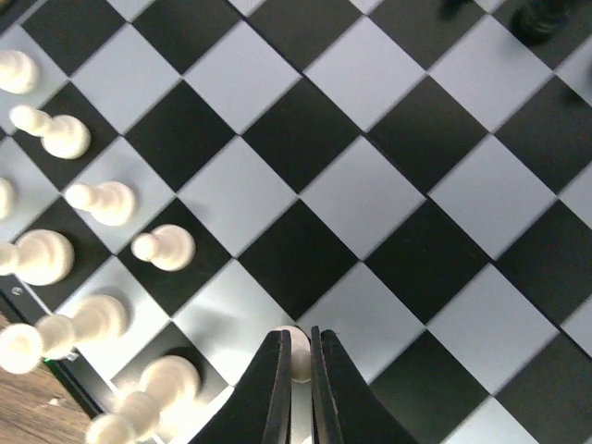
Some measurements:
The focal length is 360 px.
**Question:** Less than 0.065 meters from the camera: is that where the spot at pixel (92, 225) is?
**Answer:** No.

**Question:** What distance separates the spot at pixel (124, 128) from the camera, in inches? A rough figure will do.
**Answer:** 5

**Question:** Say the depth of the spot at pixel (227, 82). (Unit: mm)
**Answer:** 134

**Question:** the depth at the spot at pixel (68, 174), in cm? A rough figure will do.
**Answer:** 13

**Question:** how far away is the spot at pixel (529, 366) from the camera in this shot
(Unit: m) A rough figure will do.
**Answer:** 0.12

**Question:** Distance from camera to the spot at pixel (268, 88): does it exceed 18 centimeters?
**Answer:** No.

